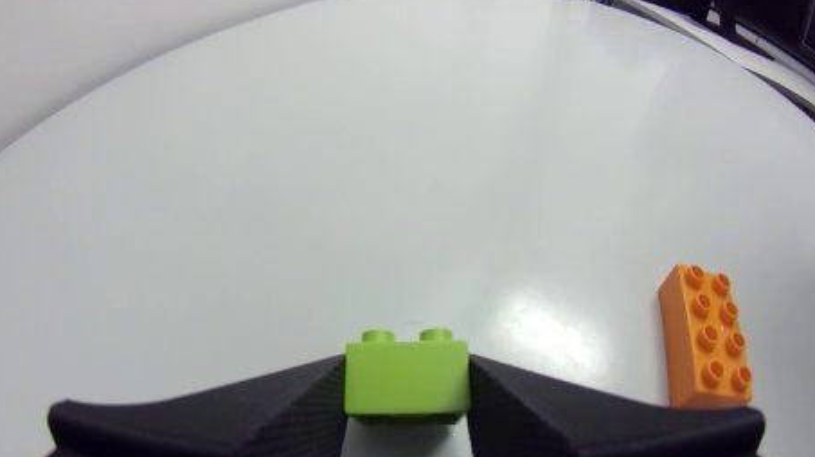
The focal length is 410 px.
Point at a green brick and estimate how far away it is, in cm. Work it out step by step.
Position in the image: (409, 382)
Opposite edges: (406, 342), (406, 418)
Span in the image = 418 - 342 = 76 px
True span ≈ 2.0 cm
Distance from the camera = focal length · true span / span in the image = 410 · 2.0 / 76 = 10.8 cm
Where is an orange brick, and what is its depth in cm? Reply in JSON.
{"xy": [707, 373], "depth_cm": 11.2}
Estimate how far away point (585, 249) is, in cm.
18.1
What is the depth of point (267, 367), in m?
0.135
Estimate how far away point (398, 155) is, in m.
0.224
